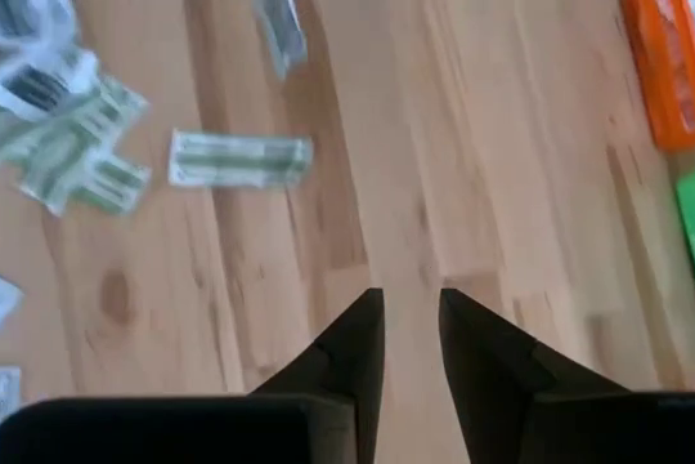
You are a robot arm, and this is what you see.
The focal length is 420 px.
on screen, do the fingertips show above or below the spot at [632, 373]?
above
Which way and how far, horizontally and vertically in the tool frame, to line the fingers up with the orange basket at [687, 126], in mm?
183 millimetres to the right, 26 millimetres up
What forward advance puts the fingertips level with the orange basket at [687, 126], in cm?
17.0 centimetres
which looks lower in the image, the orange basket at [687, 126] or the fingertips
the fingertips
